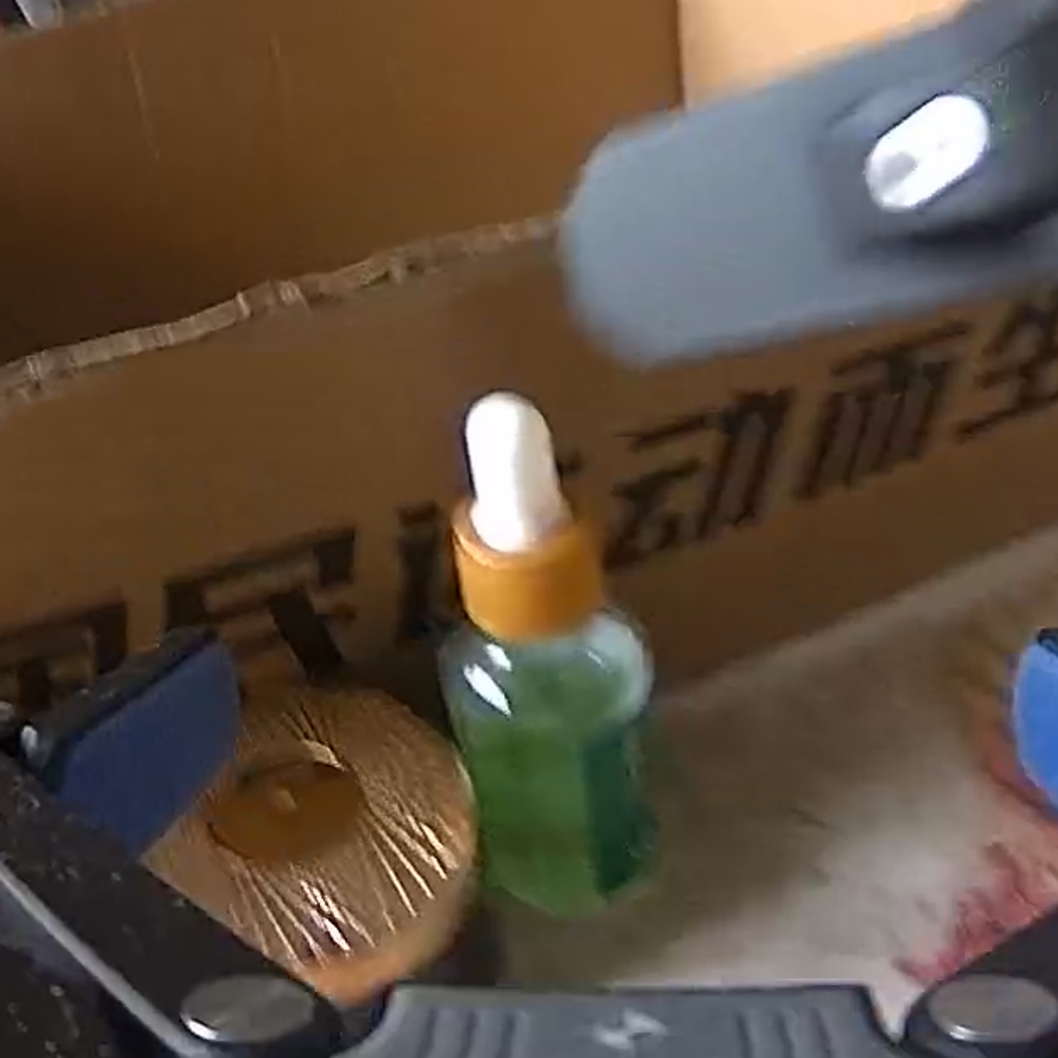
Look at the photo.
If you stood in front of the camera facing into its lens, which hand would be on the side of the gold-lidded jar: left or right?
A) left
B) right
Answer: B
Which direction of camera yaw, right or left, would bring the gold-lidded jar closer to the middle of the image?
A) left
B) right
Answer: A
